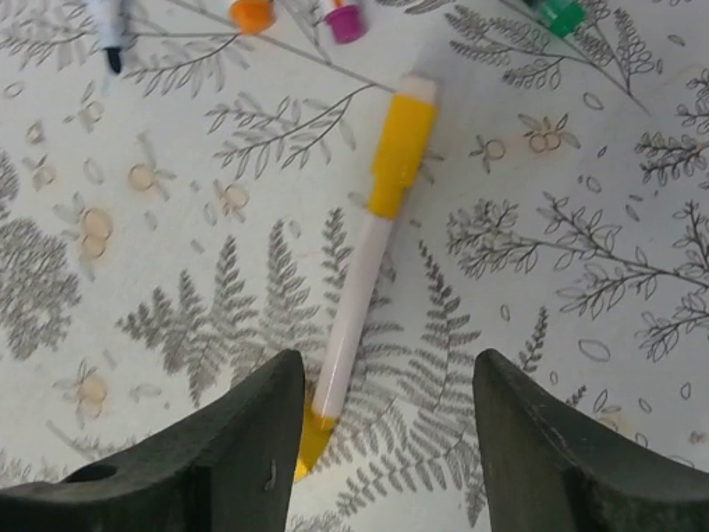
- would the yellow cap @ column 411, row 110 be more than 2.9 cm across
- no
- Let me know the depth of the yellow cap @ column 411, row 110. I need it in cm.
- 17 cm
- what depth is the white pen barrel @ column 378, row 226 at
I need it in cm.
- 19 cm
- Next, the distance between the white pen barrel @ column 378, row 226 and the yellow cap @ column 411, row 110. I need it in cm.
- 4 cm
